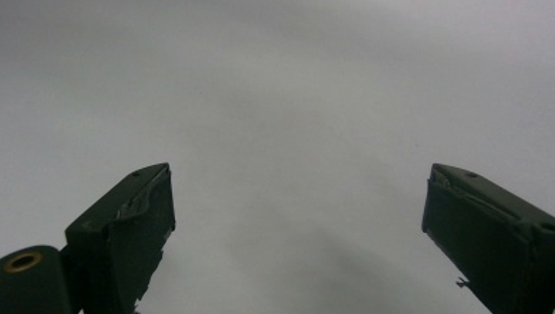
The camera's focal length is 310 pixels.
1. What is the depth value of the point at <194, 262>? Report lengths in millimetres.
121 mm.
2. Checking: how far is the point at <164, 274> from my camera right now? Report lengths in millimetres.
118 mm.
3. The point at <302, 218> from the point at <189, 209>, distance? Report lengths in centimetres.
4.9 cm.
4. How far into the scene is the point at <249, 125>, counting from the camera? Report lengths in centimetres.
15.9 cm.
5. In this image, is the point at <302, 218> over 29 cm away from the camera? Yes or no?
No.
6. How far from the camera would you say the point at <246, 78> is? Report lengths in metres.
0.176 m.
